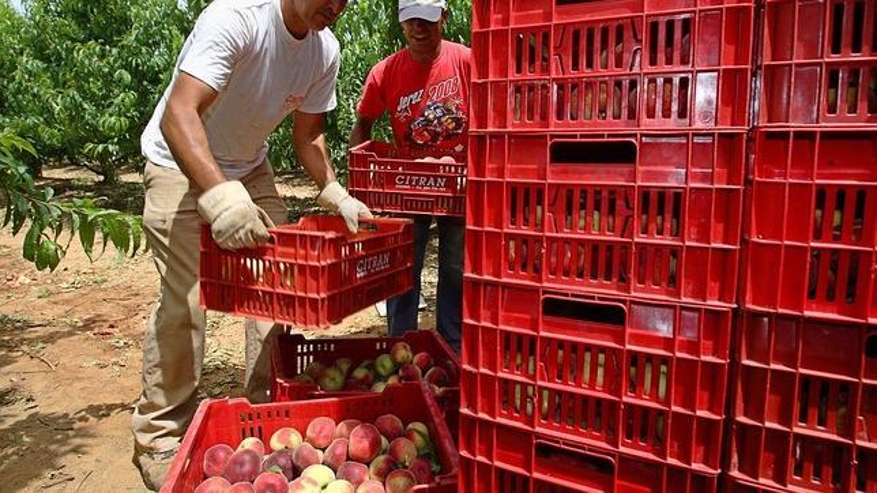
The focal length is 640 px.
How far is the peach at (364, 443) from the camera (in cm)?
203.1
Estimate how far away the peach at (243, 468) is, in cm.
188.1
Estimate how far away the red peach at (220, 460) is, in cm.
191.1
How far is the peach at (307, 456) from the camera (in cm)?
199.7
